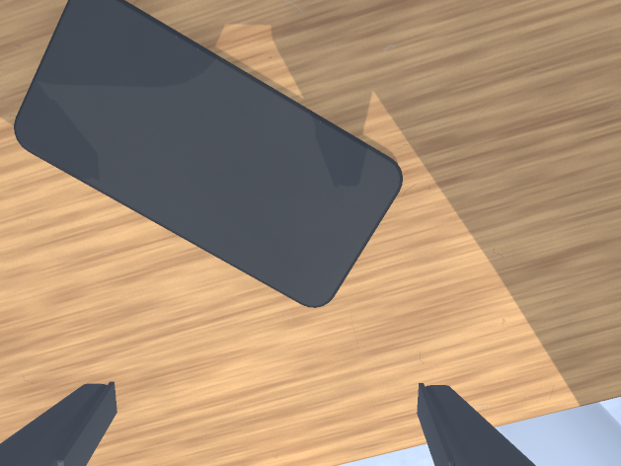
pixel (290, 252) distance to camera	23.6 centimeters.
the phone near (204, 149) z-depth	22.8 centimeters.
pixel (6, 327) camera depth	25.6 centimeters.
